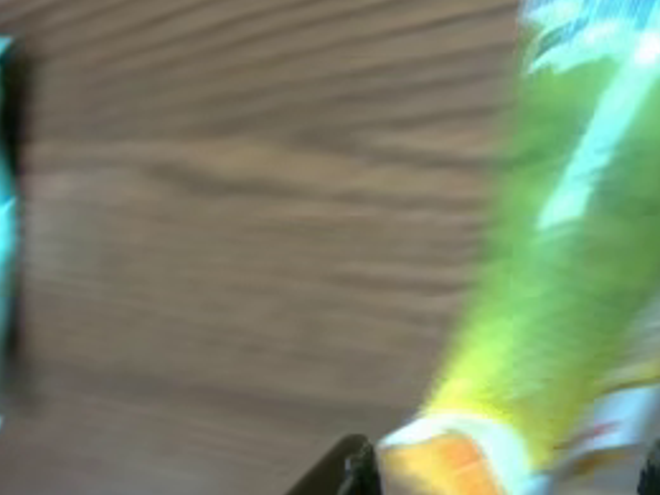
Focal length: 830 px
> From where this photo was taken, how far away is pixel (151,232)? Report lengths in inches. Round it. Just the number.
11
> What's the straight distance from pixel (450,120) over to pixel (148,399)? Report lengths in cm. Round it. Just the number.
14
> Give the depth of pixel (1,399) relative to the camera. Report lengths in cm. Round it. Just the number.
33
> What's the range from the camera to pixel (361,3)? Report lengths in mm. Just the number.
208
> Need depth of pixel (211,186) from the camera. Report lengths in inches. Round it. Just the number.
10
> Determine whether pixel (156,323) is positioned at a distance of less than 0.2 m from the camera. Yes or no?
No.
